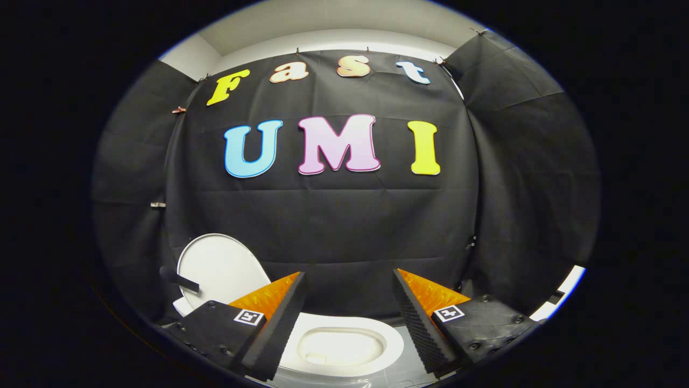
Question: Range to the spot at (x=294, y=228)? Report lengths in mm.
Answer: Estimated at 708 millimetres.

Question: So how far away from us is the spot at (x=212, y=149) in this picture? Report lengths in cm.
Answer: 67.3 centimetres from the camera.

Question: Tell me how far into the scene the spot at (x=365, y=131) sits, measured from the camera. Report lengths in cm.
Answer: That's 72.3 centimetres.

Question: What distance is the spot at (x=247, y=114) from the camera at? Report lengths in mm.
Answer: It's 688 millimetres away.

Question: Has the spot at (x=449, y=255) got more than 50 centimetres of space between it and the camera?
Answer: Yes.

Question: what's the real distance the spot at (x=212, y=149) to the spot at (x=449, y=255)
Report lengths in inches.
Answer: Estimated: 53.9 inches.

